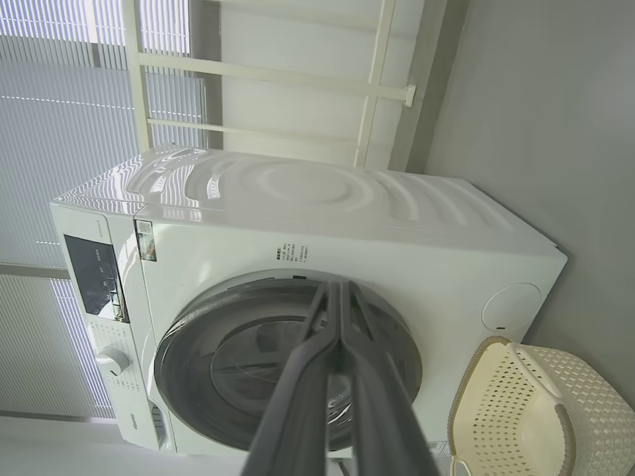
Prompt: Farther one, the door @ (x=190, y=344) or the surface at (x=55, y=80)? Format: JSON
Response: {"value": "surface at (x=55, y=80)"}

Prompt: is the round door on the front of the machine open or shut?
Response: shut

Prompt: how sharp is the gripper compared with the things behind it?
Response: the gripper looks blurry, while the things behind it are fairly sharp.

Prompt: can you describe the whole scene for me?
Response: the view is turned on its side and shows a white front-loading washing machine on a grey floor, with a cream plastic basket in front of it. behind it there's a pale railing and some ribbed, see-through-looking panels. a dark gripper reaches in from the bottom of the picture.

